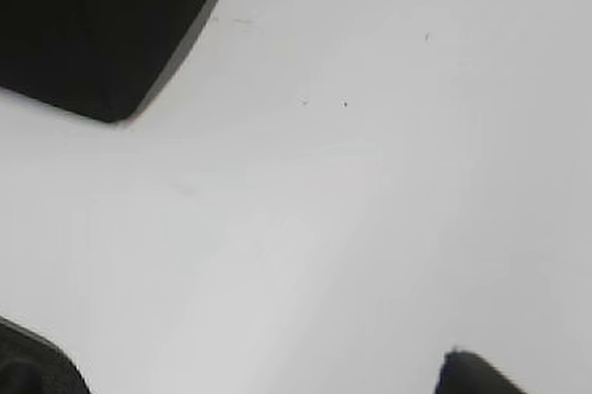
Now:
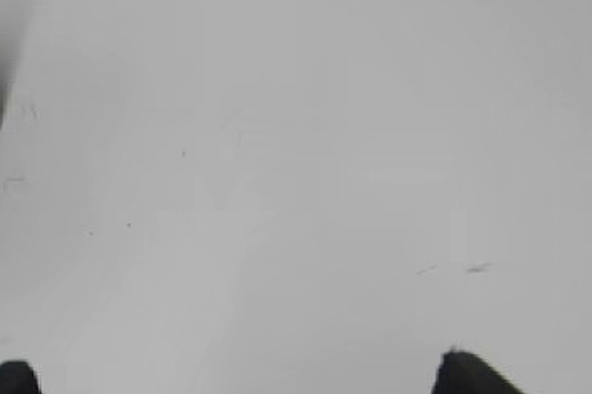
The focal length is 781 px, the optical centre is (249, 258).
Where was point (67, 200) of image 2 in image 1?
[288, 57]
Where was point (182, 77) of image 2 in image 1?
out of view
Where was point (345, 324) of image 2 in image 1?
[548, 281]
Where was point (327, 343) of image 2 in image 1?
[521, 296]
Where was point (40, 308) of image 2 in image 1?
[232, 167]
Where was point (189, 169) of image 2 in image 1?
[426, 56]
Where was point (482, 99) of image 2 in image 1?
out of view
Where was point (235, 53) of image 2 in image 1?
out of view
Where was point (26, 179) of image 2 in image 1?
[252, 23]
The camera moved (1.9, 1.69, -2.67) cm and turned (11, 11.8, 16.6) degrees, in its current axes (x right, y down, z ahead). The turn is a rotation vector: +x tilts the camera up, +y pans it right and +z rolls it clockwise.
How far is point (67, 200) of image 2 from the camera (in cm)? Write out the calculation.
Match in image 1: (288, 57)
Lens distortion: small
With the camera's turn undone = (288, 57) rotated by (-11, -11.8, -16.6) degrees = (92, 228)
Shift in y = 228 - 200 = 28 px
Pixels from centre = 228 - 258 = -30 px
Depth = (focal length × move down - pixels from centre × move ahead) / shift = (781 × 1.69 - (-30) × (-2.67)) / 28 = (1319.89 - 80.1) / 28 = 1239.79 / 28 = 44.3 cm
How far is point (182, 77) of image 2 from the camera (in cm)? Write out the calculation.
Match in image 1: out of view, so can't triangulate
Depth ≈ 49.5 cm
